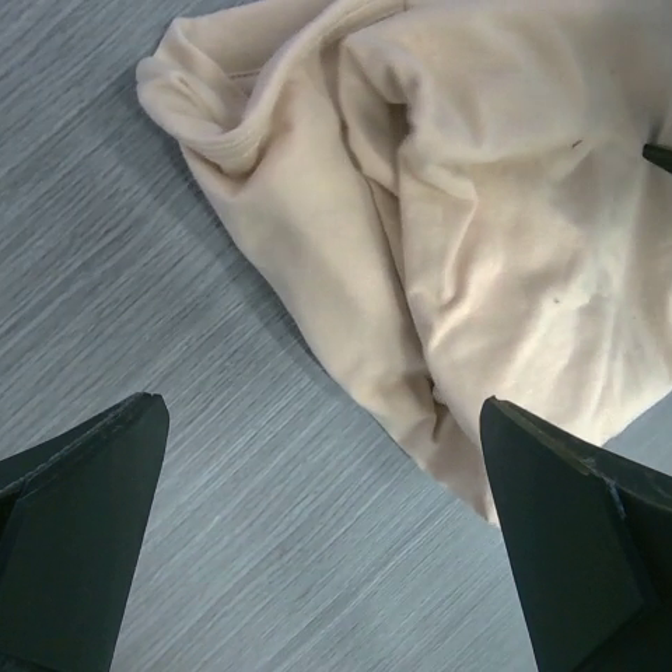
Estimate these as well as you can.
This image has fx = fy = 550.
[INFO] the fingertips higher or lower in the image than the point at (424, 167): Lower.
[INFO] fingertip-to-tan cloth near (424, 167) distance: 3 inches.
